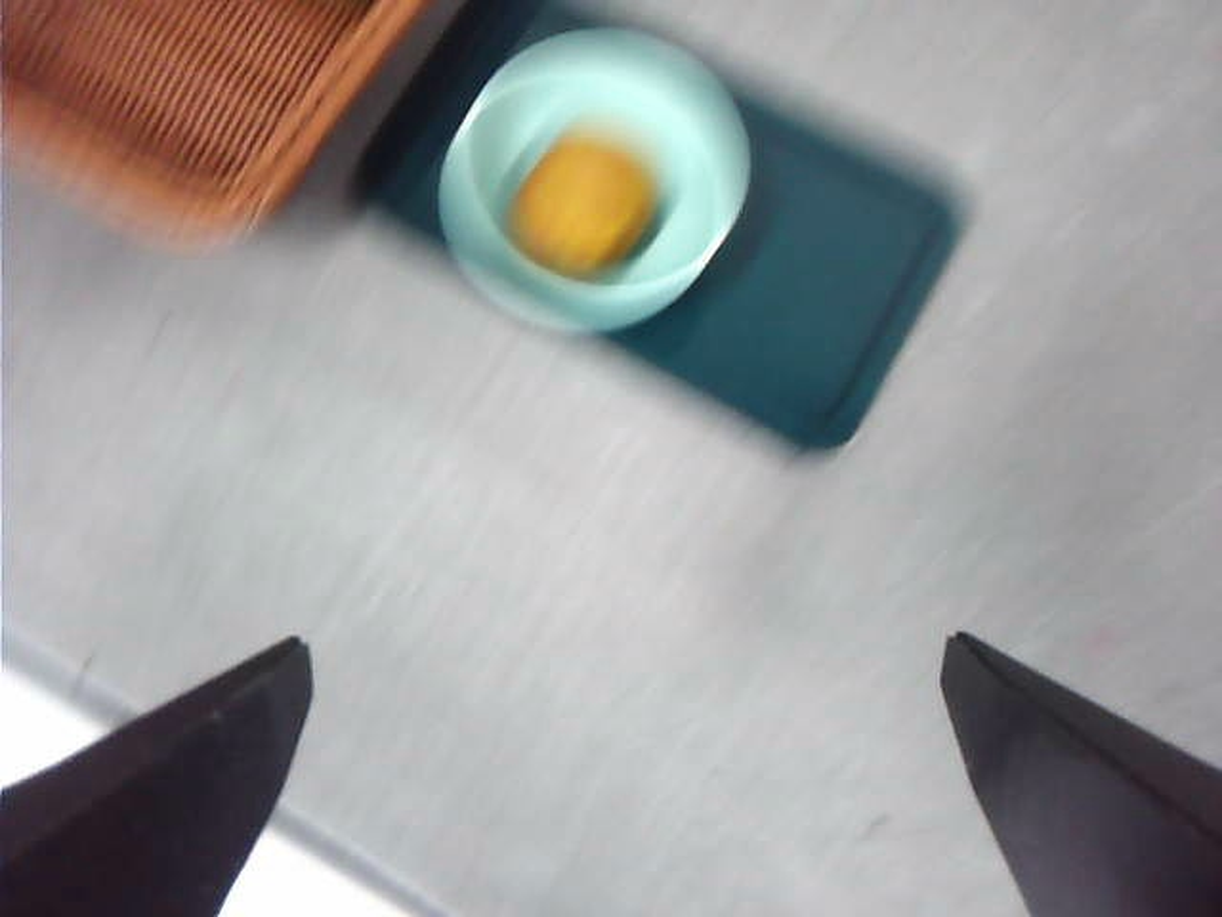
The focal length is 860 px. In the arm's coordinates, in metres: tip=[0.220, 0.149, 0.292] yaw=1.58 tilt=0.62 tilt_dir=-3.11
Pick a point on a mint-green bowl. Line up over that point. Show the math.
Mint-green bowl: pixel (625, 85)
Going straight down, the gripper lands at: (632, 668)
Error right in the image ≈ -0.006 m
Error up in the image ≈ 0.253 m
Image right, in the arm's axes = (cos(yaw), sin(yaw)) = (cos(1.58), sin(1.58)) = (-0.009, 1.000)
Image up, in the arm's axes = (-sin(yaw), cos(yaw)) = (-1.000, -0.009)
Move = error right × image right + error up × image up = -0.006 × (-0.009, 1.000) + 0.253 × (-1.000, -0.009) = (-0.253, -0.008) m
Target = tip + move = (0.220, 0.149) + (-0.253, -0.008) = (-0.033, 0.141) m
Distance to move = √((-0.253)² + (-0.008)²) = 0.253 m
Lined up before the move (within 0.02 m)? 0.253 ≥ 0.02, so no
